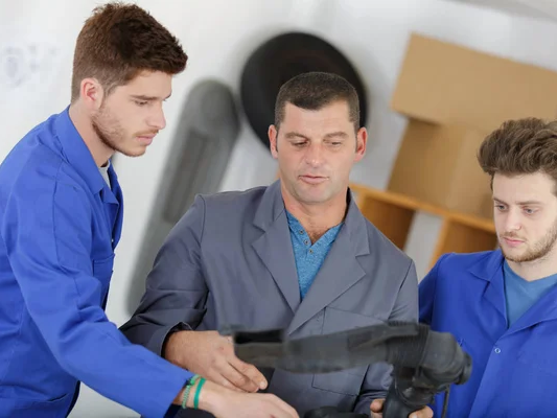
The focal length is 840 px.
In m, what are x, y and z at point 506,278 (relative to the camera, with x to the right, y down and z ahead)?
(0.52, 0.16, 1.94)

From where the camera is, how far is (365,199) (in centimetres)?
351

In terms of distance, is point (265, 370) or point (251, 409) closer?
point (251, 409)

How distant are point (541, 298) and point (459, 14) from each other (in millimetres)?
2219

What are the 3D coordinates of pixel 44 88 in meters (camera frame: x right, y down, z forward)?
(-1.00, -0.51, 3.60)

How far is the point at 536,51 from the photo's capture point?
3.70 meters

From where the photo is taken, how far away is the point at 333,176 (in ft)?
5.80

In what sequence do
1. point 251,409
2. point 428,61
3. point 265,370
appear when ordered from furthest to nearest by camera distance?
point 428,61 > point 265,370 > point 251,409

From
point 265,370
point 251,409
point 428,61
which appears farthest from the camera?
point 428,61

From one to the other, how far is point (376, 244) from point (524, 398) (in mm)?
453

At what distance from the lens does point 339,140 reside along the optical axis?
5.81ft

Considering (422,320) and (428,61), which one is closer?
(422,320)

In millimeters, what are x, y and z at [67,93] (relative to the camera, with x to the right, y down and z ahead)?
(-909, -497, 3636)

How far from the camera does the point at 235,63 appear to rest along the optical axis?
3.93 meters

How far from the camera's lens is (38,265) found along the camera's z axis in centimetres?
146

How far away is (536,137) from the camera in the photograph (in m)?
1.85

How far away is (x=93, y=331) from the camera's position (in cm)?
146

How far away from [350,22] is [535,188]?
2308 mm

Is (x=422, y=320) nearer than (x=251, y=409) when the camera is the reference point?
No

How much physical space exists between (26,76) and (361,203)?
1.51m

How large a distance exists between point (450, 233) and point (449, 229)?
3 cm

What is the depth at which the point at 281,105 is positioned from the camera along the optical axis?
71.3 inches

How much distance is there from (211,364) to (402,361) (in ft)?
1.41
